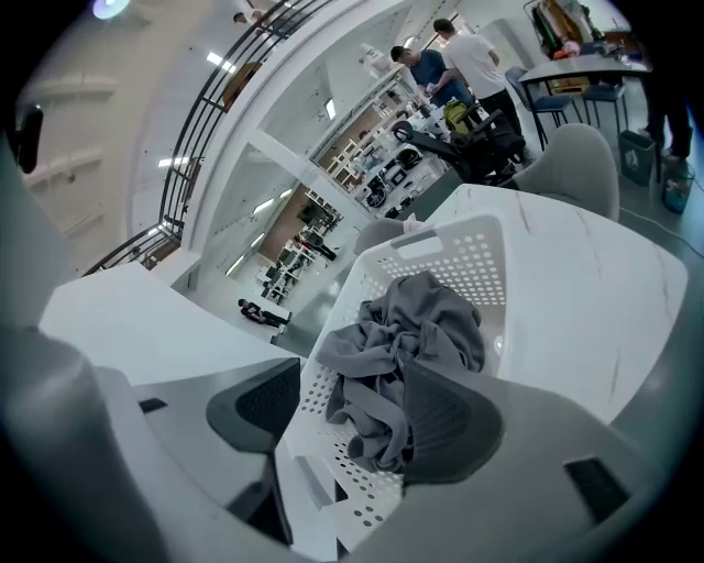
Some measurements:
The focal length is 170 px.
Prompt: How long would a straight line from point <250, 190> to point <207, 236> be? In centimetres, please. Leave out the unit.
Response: 148.5

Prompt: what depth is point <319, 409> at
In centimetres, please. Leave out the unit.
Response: 24.6

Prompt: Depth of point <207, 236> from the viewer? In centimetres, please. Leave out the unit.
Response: 248.4

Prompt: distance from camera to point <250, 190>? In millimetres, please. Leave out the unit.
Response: 3212

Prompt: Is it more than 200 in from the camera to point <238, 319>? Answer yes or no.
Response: no

